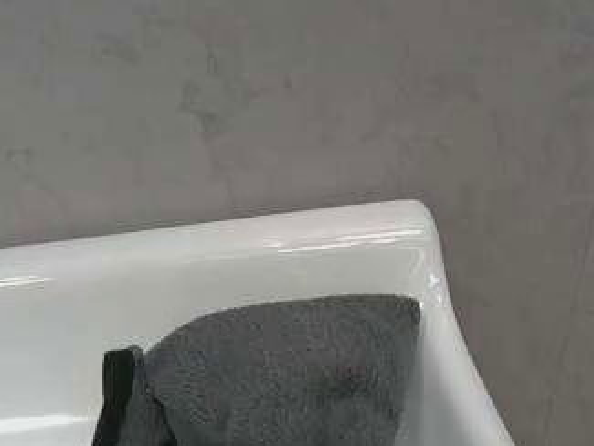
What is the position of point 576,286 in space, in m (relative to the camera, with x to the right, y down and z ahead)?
(0.127, 0.029, 0.327)

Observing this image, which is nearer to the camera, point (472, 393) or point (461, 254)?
point (472, 393)

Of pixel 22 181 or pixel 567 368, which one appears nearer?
pixel 22 181

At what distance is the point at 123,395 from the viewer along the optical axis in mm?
222

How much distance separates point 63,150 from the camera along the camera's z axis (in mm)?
257

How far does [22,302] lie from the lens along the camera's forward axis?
264mm

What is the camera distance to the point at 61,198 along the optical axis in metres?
0.266

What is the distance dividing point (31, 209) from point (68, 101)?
0.149ft

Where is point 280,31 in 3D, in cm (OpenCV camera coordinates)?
(-0.6, -6.4, 25.0)

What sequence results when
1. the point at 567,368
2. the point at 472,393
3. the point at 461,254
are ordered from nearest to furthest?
the point at 472,393 → the point at 461,254 → the point at 567,368

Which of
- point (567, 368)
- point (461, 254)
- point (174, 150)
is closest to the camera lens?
point (174, 150)

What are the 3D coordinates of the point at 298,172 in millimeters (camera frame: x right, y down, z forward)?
(0, -19, 277)

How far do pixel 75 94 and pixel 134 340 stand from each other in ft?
0.294

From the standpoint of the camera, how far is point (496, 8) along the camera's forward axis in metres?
0.259

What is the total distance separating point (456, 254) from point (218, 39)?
0.444ft

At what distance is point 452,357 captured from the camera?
0.801ft

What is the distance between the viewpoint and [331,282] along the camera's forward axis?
0.876 feet

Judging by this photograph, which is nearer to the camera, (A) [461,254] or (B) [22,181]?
(B) [22,181]

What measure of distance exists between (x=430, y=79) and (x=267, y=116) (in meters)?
0.060

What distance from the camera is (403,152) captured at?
0.920ft

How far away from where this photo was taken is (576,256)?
1.046 ft

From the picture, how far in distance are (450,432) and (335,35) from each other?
139 millimetres

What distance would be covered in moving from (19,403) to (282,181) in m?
0.129
